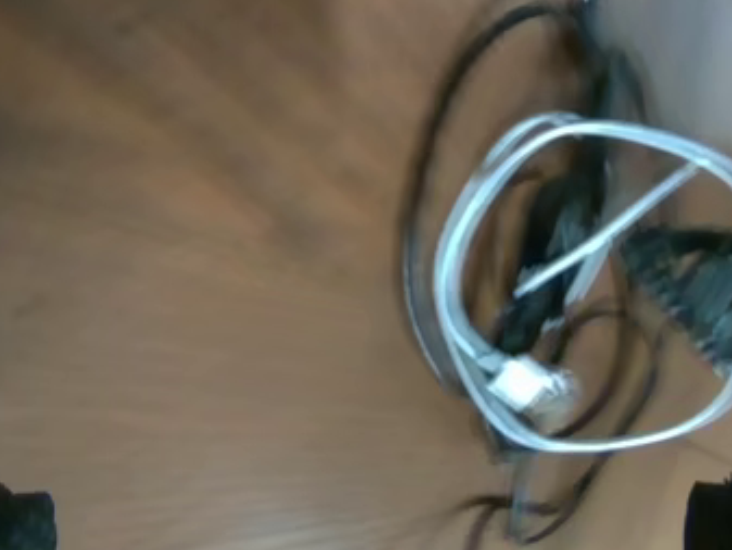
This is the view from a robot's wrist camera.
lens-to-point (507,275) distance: 11.1 in
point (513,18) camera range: 9.1 in
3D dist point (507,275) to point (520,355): 1.4 in
